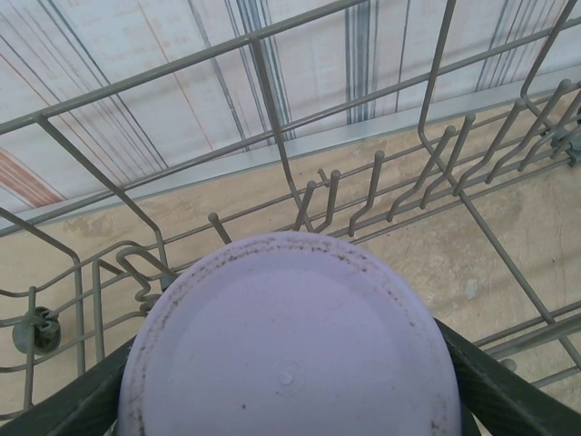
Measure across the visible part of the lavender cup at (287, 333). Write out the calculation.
Actual size ~ 6.0 cm
Edge pixels: (139, 333), (440, 333)
Size in the image = 440 - 139 = 301 px
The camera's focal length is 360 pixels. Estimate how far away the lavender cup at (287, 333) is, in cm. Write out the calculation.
Distance = focal length * actual size / size in the image = 360 * 6.0 / 301 = 7.2 cm
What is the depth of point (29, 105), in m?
0.289
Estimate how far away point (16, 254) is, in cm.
33.6
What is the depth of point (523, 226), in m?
0.270
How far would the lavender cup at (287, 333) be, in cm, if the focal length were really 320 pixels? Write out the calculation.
Distance = focal length * actual size / size in the image = 320 * 6.0 / 301 = 6.4 cm
